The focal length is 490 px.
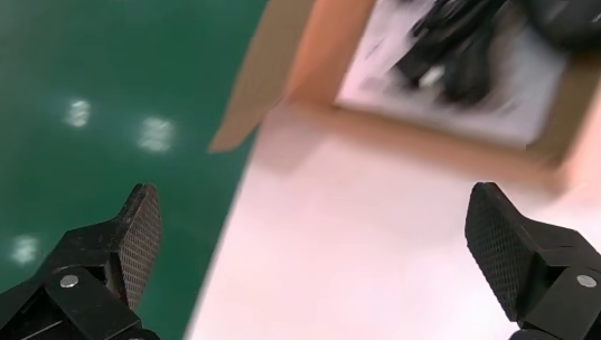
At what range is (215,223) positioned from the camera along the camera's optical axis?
0.431 metres

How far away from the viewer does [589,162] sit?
0.915 ft

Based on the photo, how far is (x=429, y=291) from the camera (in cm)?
31.1

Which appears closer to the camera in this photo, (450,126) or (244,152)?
(450,126)

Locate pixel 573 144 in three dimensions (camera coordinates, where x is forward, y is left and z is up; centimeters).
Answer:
(27.4, -15.1, 1.4)

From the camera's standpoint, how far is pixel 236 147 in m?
0.441

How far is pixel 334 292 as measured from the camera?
0.349 meters

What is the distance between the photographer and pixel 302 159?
1.279ft

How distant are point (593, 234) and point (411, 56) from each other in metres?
0.163

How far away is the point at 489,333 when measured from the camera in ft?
0.941

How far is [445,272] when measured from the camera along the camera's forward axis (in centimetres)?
30.8

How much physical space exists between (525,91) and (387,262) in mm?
140

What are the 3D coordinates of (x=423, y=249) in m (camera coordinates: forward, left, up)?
(0.320, -0.080, -0.052)

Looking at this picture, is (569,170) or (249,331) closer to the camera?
(569,170)

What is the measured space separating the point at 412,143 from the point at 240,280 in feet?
0.583

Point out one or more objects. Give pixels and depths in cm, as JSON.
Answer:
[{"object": "box", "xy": [291, 62], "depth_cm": 35.1}]

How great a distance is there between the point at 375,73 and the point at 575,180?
0.155 metres

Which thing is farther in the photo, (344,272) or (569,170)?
(344,272)
